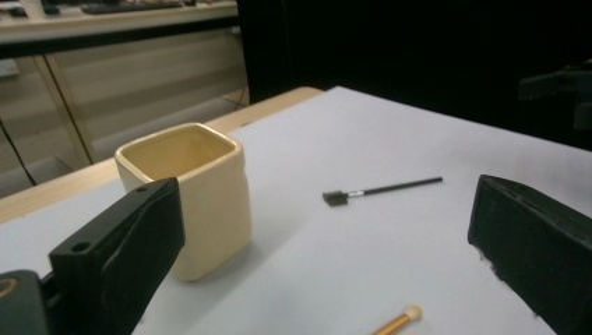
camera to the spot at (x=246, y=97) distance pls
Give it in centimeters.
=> About 214.9 cm from the camera.
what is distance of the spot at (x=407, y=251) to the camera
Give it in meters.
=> Close to 0.294 m.
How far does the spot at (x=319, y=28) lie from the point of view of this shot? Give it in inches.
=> Roughly 51.8 in from the viewpoint.
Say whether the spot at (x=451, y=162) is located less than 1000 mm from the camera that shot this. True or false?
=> True
